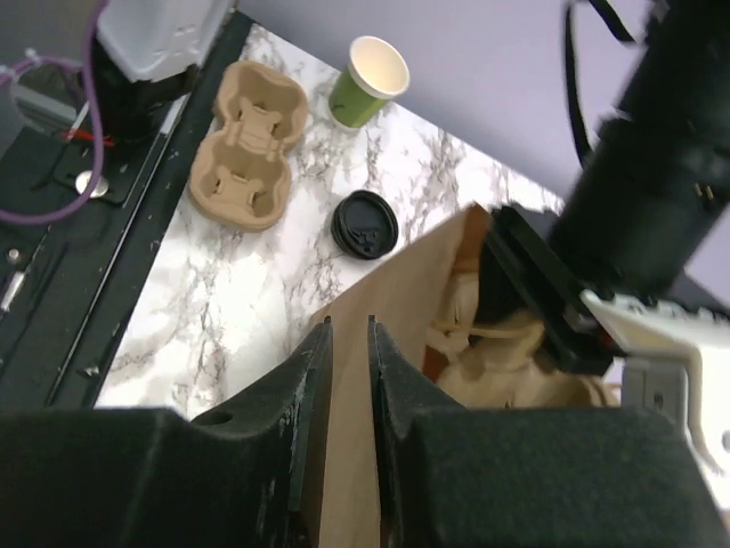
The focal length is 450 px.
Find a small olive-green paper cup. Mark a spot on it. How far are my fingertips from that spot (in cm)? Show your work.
Where the fingertips would meet: pixel (349, 335), depth: about 14.9 cm
Small olive-green paper cup: pixel (376, 77), depth: about 58.6 cm
Forward = object depth - fingertip depth = 58.6 - 14.9 = 43.7 cm
Right of the fingertips: about 1.8 cm
Down from the fingertips: about -28.1 cm
Total distance = sqrt(forward^2 + right^2 + down^2) = sqrt(43.7^2 + 1.8^2 + (-28.1)^2) = 52.0 cm
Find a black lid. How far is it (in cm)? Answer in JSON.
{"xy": [363, 219], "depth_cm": 60.2}
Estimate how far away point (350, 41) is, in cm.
69.0
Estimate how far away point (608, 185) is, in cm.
17.5
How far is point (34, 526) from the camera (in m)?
0.029
